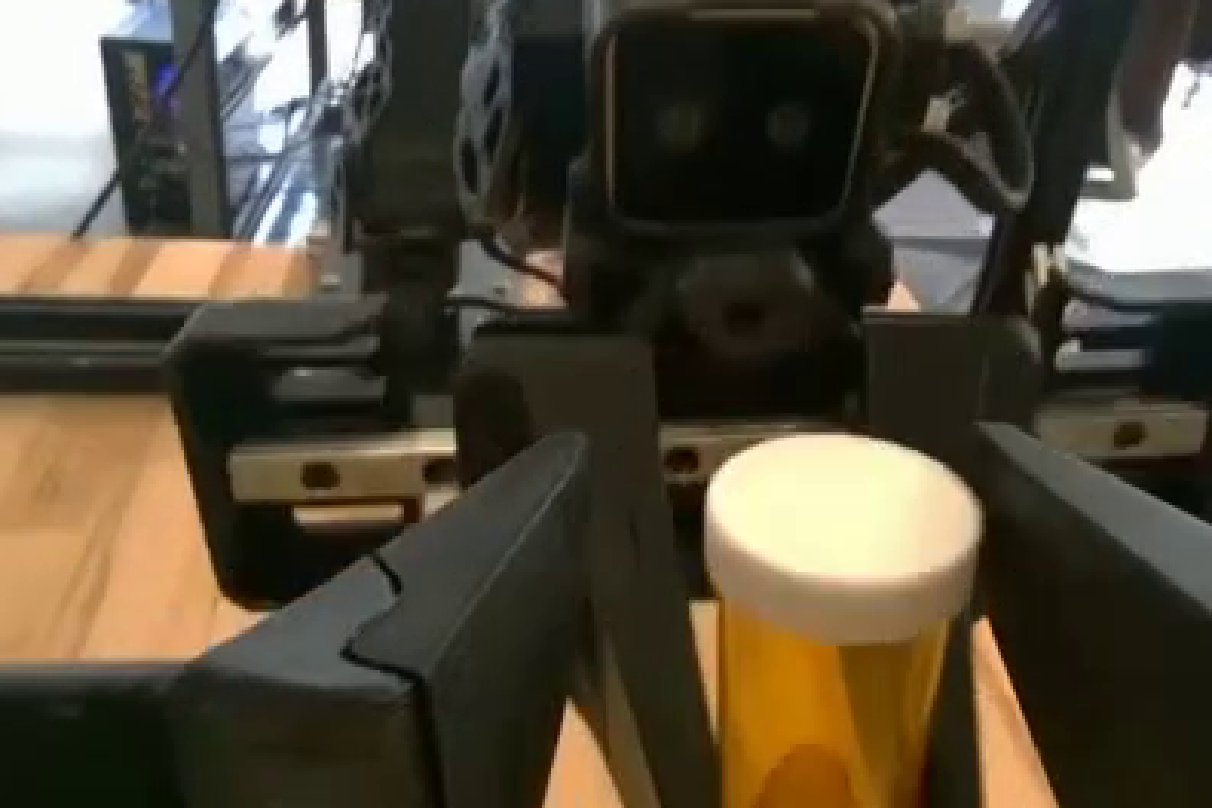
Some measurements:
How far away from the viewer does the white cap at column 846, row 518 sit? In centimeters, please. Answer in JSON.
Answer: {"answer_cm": 9}
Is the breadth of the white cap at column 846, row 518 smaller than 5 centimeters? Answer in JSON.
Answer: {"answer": true}
